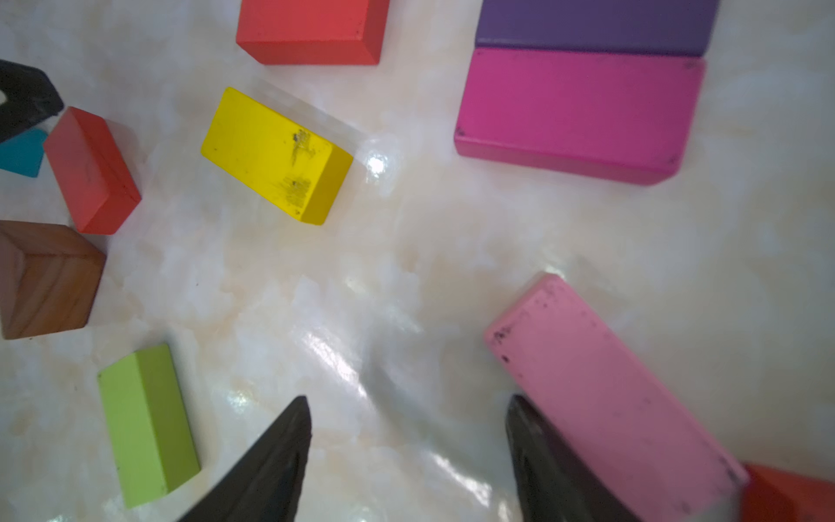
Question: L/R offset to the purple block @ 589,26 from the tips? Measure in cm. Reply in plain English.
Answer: That's 5.1 centimeters right.

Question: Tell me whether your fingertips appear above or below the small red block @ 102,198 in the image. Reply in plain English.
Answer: In the image, the fingertips are below the small red block @ 102,198.

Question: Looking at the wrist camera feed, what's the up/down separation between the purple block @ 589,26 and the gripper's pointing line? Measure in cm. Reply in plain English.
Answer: Jog 10.4 centimeters up.

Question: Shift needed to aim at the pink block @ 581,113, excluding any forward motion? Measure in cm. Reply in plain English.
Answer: Shift 4.8 centimeters right and 8.3 centimeters up.

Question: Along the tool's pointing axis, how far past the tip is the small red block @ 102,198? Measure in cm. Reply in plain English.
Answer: 7.6 centimeters in the pointing direction.

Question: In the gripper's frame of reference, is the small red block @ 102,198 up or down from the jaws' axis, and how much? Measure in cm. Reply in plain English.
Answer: Jog 4.4 centimeters up.

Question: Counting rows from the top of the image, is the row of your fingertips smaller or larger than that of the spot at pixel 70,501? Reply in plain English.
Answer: The row number is smaller for the fingertips.

